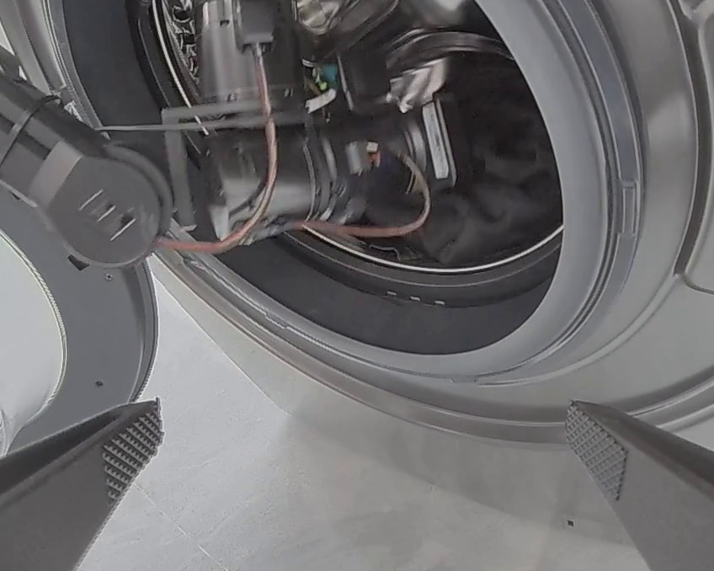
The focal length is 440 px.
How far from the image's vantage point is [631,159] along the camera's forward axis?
101 mm

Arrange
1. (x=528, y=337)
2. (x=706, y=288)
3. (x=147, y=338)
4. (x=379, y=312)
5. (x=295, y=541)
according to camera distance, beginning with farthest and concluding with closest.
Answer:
1. (x=295, y=541)
2. (x=147, y=338)
3. (x=379, y=312)
4. (x=528, y=337)
5. (x=706, y=288)

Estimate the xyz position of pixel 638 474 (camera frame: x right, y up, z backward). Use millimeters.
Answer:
(54, -39, -76)

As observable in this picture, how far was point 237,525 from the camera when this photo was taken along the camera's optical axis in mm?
599

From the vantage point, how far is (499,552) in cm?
45.5

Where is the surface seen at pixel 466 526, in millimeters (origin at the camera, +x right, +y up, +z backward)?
(125, -287, -490)

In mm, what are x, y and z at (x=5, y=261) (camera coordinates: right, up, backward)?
(-284, 6, -298)

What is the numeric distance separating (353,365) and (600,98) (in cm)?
28.9

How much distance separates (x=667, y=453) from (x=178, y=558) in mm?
713

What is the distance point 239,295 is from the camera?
0.362 meters

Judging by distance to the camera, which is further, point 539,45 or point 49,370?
point 49,370

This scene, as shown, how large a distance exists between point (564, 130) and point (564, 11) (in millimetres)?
32

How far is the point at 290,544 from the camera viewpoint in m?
0.553

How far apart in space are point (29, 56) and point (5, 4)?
0.151ft

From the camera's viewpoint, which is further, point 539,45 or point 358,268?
point 358,268

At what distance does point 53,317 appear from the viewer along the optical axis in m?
0.338

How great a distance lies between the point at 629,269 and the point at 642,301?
1.8 centimetres

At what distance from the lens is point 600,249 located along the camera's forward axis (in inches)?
5.08

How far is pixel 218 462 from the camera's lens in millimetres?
687

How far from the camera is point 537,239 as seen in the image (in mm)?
257

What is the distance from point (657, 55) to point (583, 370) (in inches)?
5.98

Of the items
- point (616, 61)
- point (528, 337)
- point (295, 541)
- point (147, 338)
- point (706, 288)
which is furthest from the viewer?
point (295, 541)

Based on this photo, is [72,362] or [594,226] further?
[72,362]
